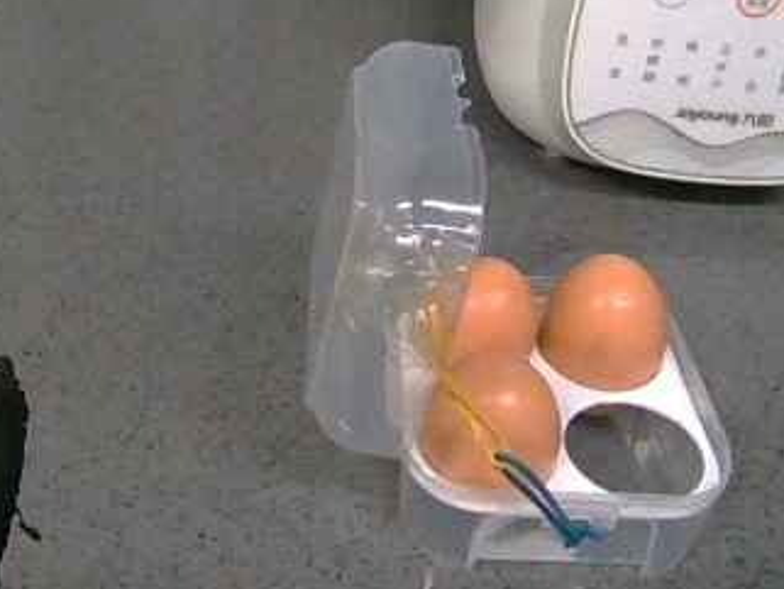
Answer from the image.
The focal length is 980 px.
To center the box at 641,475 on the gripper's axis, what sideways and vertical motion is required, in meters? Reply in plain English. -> 0.083 m right and 0.150 m down, roughly.
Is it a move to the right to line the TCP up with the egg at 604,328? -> Yes.
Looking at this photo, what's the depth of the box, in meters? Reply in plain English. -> The depth is 0.291 m.
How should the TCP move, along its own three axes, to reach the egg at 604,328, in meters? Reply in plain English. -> It's 0.077 m right, 0.123 m down and 0.168 m forward in the gripper's frame.
